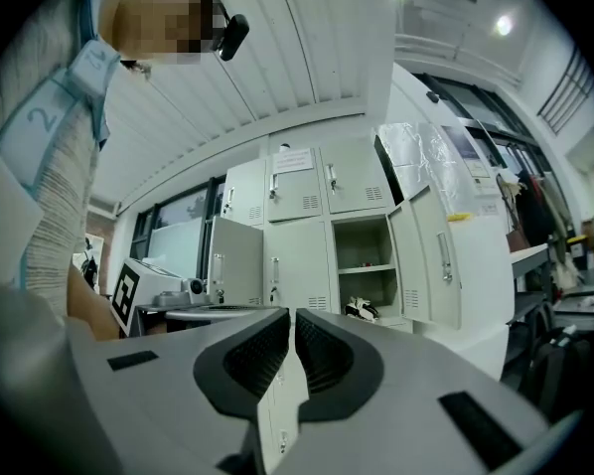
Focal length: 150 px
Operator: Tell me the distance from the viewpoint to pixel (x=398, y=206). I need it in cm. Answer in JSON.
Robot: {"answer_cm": 48.6}
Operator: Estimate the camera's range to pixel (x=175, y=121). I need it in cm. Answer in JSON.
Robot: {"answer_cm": 106.8}
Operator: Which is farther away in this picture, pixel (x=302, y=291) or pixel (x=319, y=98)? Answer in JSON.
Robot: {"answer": "pixel (x=319, y=98)"}
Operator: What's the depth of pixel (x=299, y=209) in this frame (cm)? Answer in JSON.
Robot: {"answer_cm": 67.0}
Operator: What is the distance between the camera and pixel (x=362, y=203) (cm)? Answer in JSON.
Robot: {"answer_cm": 60.7}
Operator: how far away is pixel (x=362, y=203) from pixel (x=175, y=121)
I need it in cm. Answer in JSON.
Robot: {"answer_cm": 197.1}
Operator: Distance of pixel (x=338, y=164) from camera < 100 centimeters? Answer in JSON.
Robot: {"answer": true}
